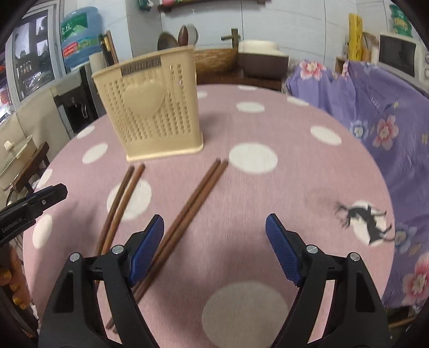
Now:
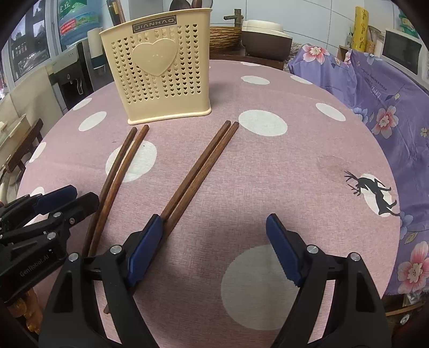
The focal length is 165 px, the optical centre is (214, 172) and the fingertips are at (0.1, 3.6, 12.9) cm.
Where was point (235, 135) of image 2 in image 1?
[224, 174]
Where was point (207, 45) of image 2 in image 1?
[193, 84]
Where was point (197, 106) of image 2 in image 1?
[189, 144]
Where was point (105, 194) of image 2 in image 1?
[107, 230]
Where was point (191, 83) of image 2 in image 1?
[181, 123]
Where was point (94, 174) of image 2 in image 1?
[97, 210]
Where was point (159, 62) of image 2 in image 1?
[149, 104]
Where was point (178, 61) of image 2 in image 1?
[167, 102]
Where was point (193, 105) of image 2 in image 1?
[186, 143]
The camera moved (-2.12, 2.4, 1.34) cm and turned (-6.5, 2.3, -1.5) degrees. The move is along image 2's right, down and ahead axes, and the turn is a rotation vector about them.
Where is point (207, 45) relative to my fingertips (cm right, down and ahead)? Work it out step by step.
Match in image 1: (193, 84)
Lens distortion: noticeable, but triangulation still works here
Without the rotation = (193, 84) rotated by (6.5, -2.3, 1.5) degrees = (187, 57)
Shift in x = 187 - 207 = -20 px
Pixels from centre = 187 - 214 = -27 px
Depth = (focal length · move right - pixels from centre · move ahead) / shift = (165 · (-2.12) - (-27) · 1.34) / (-20) = (-349.8 - (-36.18)) / (-20) = -313.62 / (-20) = 15.7 cm
Right of the camera ≈ -0.9 cm
Down from the camera ≈ -15.5 cm
From the fingertips = (right, down, depth) - fingertips = (-0.9, -15.5, 15.7) - (0.1, 3.6, 12.9) = (-1.0, -19.1, 2.8) cm
Would the fingertips close on that exact spot? no
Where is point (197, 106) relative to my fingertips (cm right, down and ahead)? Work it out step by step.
Match in image 1: (189, 144)
Lens distortion: too large to triangulate
Estimated depth ≈ 22.2 cm
Right of the camera ≈ -2.4 cm
Down from the camera ≈ -9.4 cm
From the fingertips = (right, down, depth) - fingertips = (-2.4, -9.4, 22.2) - (0.1, 3.6, 12.9) = (-2.5, -13.0, 9.3) cm
Would the fingertips close on that exact spot? no
